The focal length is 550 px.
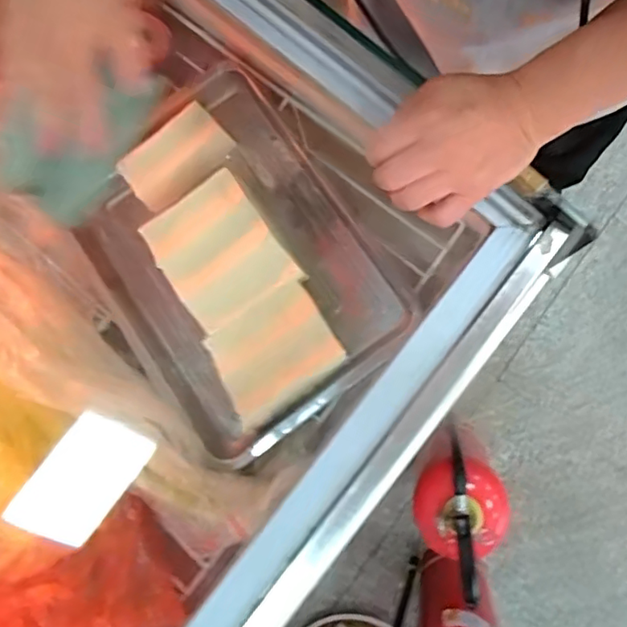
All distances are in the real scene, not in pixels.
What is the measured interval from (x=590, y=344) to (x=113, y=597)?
2.956 feet

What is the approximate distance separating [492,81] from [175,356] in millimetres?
484

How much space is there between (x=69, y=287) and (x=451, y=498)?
0.530 metres

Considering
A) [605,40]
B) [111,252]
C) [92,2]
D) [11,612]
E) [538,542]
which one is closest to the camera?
[605,40]

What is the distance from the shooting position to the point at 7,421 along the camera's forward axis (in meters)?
0.595

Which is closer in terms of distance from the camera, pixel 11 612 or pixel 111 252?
pixel 11 612

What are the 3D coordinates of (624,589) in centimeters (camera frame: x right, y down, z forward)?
(57.1, 49.5, 103.8)

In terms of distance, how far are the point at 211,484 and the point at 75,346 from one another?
19.9cm

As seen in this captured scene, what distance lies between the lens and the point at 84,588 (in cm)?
60.3

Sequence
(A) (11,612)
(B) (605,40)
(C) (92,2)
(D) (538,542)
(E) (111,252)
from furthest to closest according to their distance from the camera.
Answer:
(D) (538,542)
(E) (111,252)
(A) (11,612)
(C) (92,2)
(B) (605,40)

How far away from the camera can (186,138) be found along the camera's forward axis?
24.76 inches

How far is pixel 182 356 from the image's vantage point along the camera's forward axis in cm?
68.0

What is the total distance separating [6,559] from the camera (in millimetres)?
605

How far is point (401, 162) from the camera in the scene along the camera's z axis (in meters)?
0.330

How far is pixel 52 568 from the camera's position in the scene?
0.615 m

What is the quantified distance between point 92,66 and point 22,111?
0.060 meters

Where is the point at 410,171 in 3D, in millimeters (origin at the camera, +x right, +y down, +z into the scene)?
(61, -89, 330)

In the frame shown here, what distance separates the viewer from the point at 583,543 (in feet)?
3.478

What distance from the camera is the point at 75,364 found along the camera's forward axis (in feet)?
1.957

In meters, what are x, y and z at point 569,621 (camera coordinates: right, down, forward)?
(0.467, 0.545, 1.045)

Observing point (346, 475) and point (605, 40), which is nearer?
point (605, 40)

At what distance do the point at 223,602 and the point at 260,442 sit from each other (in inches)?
7.14
